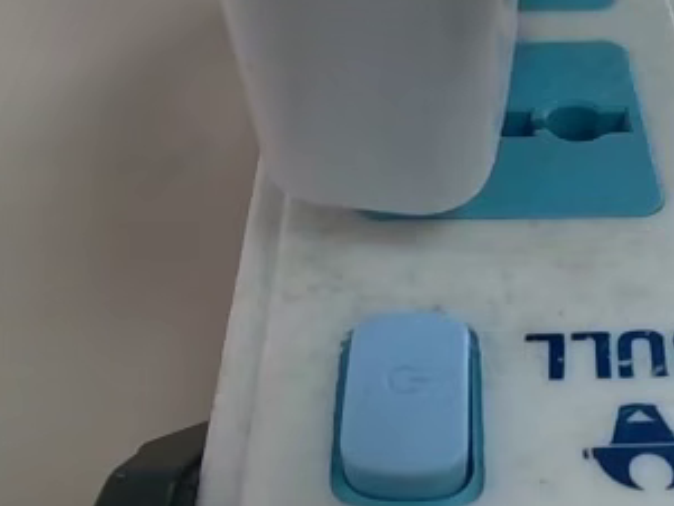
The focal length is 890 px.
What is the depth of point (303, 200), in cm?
9.0
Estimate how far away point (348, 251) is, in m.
0.093
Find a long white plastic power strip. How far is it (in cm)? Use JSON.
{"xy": [594, 489], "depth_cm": 7.5}
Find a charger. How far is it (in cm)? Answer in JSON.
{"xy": [359, 21], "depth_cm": 7.0}
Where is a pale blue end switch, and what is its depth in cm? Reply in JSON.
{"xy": [408, 410], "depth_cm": 7.6}
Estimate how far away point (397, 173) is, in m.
0.084
